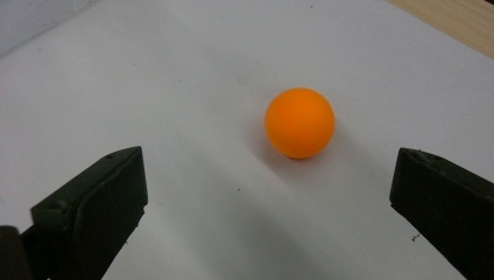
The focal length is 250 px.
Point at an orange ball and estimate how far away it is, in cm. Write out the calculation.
Location: (300, 123)
Endpoints: (300, 88), (300, 159)
Apparent size = 159 − 88 = 71 px
Actual size ≈ 3.9 cm
Depth = focal length × actual size ÷ apparent size = 250 × 3.9 ÷ 71 = 13.7 cm
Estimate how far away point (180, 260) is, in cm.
13.4
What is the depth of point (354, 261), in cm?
13.5
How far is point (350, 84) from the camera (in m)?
0.180
